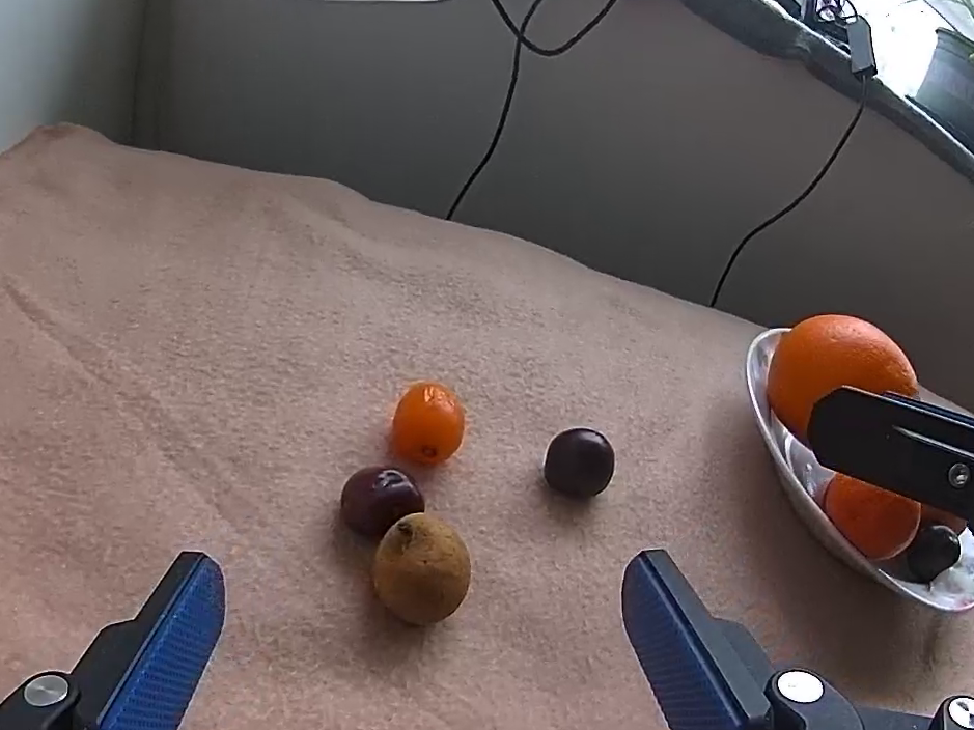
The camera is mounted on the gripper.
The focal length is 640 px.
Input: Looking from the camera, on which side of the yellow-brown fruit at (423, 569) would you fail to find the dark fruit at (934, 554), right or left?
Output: left
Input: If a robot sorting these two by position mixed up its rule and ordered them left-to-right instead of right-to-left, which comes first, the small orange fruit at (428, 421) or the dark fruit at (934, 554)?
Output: the small orange fruit
